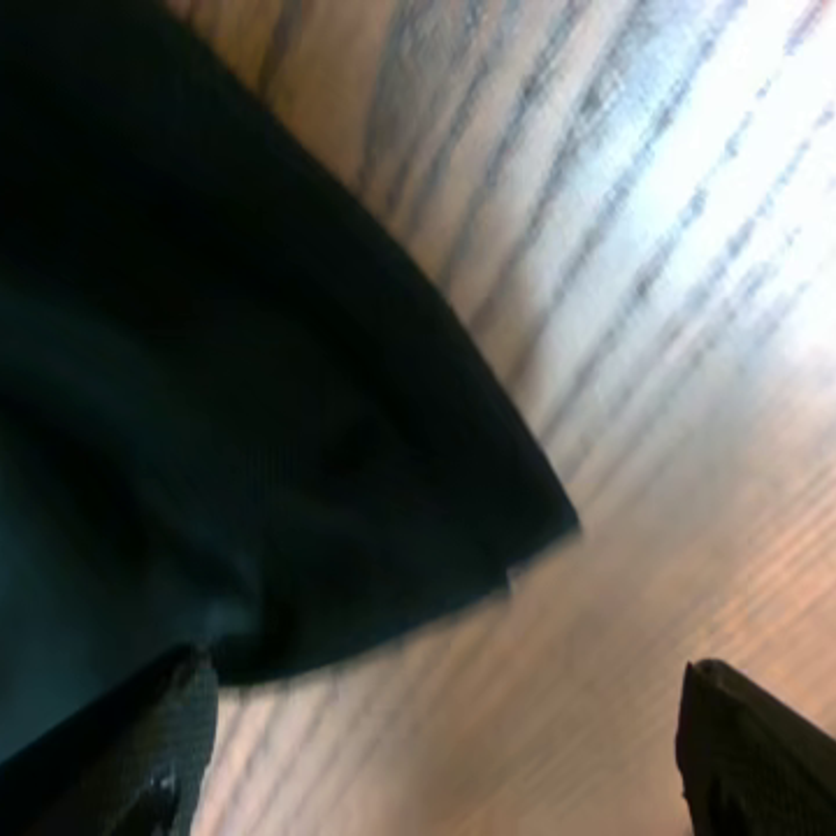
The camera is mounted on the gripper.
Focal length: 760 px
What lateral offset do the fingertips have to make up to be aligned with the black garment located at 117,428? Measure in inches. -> 1.8 in to the left
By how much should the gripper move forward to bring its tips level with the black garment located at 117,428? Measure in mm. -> About 22 mm
